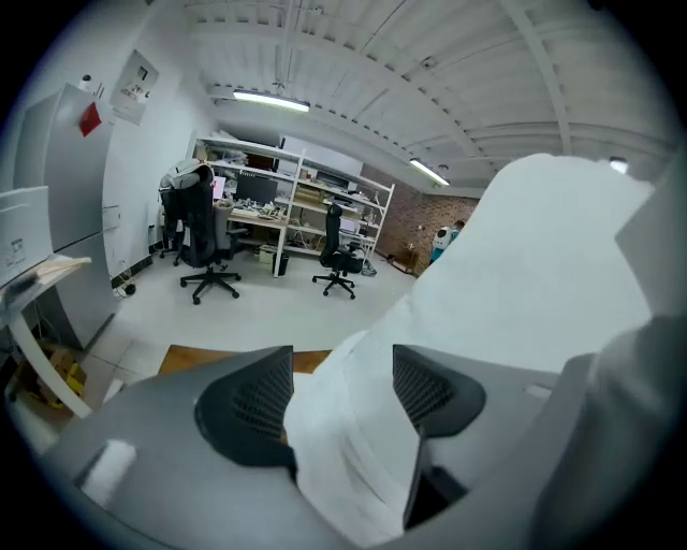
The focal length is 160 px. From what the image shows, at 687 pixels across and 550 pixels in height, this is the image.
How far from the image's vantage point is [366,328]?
1.385m

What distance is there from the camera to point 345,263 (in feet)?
5.550

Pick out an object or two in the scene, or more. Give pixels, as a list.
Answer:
- white pillowcase [344,450]

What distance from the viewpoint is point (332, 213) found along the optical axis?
1.662m
